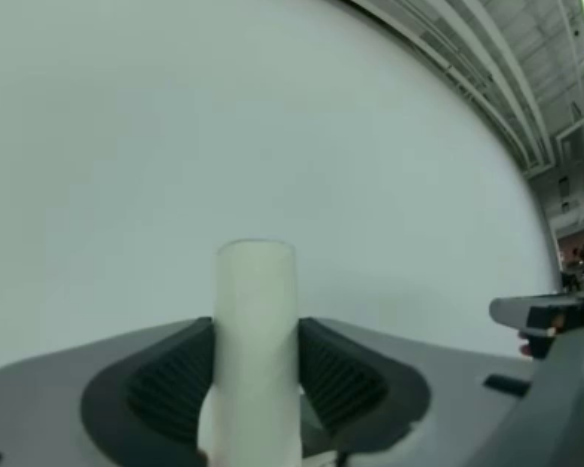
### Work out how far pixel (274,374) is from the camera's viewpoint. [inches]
4.0 in

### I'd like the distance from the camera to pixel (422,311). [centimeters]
36.8 cm

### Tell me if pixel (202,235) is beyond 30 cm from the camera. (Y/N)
N

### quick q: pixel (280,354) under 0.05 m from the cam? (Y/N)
N

